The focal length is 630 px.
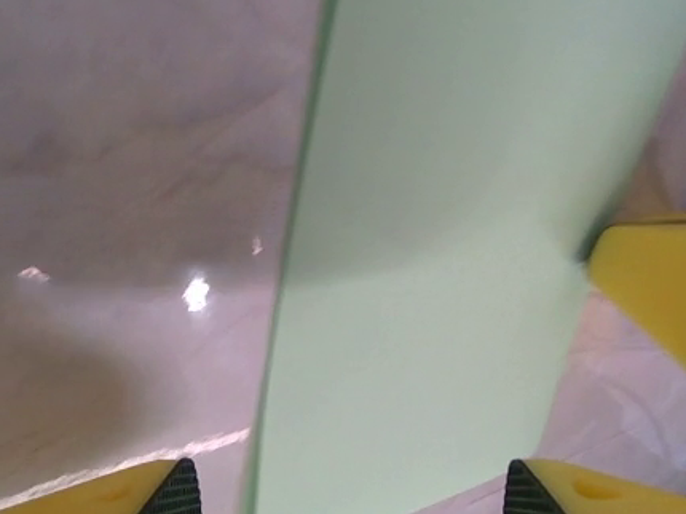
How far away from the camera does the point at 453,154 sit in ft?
0.37

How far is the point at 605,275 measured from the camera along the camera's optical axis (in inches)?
5.97

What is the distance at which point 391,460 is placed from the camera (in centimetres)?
14.9

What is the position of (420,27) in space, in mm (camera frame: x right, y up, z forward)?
(12, 36, 97)

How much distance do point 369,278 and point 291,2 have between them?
51 mm

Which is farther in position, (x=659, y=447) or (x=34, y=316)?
(x=659, y=447)

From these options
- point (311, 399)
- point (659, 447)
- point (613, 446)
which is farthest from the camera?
point (659, 447)

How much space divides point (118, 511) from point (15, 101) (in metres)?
0.05

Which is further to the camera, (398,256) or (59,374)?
(398,256)

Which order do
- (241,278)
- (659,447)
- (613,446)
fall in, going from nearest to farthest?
(241,278) < (613,446) < (659,447)

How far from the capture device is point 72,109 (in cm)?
7.3

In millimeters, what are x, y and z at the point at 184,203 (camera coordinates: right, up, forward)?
(-22, 7, 87)

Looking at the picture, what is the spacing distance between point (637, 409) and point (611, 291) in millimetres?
112

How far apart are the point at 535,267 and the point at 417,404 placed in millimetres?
43

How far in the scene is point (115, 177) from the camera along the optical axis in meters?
0.08

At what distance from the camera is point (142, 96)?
7.7 centimetres

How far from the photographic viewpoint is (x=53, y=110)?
0.07 m

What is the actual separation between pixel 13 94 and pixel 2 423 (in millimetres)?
45

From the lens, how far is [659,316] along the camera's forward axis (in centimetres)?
13.9

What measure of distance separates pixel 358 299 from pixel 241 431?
1.26 inches

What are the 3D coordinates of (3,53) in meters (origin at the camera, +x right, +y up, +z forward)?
(-0.036, 0.022, 0.066)

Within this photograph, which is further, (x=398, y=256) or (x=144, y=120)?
(x=398, y=256)

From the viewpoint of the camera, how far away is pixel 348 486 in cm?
14.3
